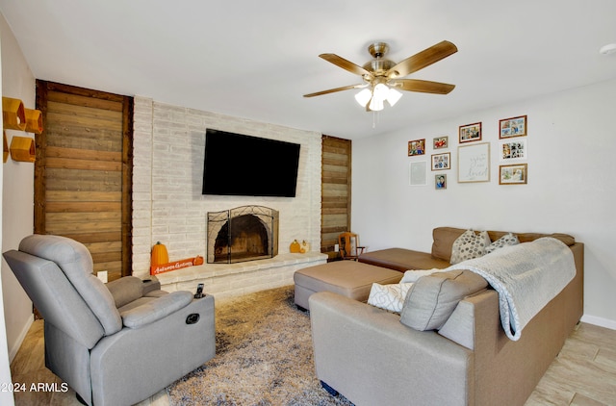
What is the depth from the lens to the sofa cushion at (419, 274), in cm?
179.6
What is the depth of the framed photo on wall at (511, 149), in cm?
334.2
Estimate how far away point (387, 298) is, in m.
1.599
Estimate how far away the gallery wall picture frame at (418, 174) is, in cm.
433.2
